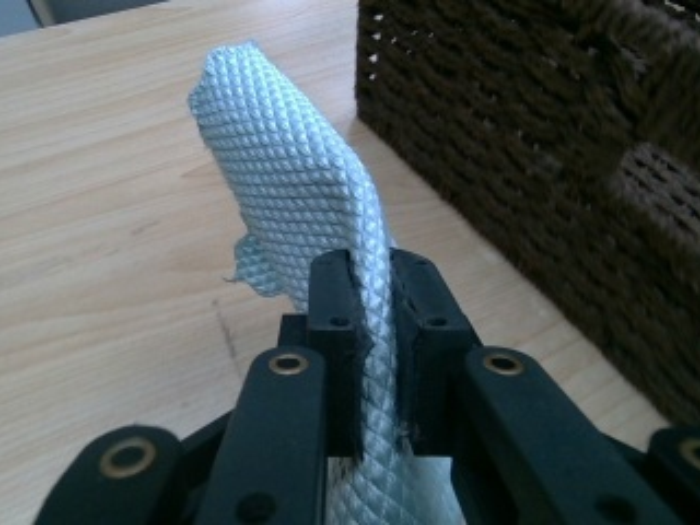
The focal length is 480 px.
* **range to the cloth near 294,173:** 0.108m
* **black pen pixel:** No black pen in view
* **basket wall in frame:** Yes
